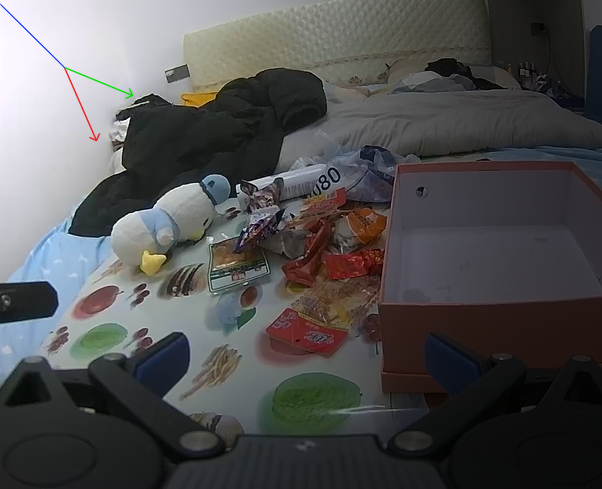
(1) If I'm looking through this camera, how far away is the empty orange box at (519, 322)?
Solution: Along the camera's viewing axis, the empty orange box at (519, 322) is 25.7 centimeters out.
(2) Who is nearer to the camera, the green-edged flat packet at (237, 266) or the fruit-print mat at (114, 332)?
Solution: Comparing how far the green-edged flat packet at (237, 266) and the fruit-print mat at (114, 332) are from the camera, the nearer is the fruit-print mat.
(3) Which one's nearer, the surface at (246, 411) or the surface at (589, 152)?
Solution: Comparing how far the surface at (246, 411) and the surface at (589, 152) are from the camera, the nearer is the surface at (246, 411).
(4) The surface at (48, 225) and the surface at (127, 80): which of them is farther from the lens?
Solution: Of the surface at (48, 225) and the surface at (127, 80), the one sitting further away is the surface at (127, 80).
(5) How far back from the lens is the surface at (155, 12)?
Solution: The z-distance from the camera to the surface at (155, 12) is 186.9 centimeters.
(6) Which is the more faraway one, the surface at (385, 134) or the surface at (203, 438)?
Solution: As for the surface at (385, 134) and the surface at (203, 438), the farther away is the surface at (385, 134).
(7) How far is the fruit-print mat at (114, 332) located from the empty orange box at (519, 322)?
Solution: The straight-line distance between the fruit-print mat at (114, 332) and the empty orange box at (519, 322) is 54.1 centimeters.
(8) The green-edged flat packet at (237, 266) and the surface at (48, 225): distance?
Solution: The distance of the green-edged flat packet at (237, 266) from the surface at (48, 225) is about 132.2 centimeters.
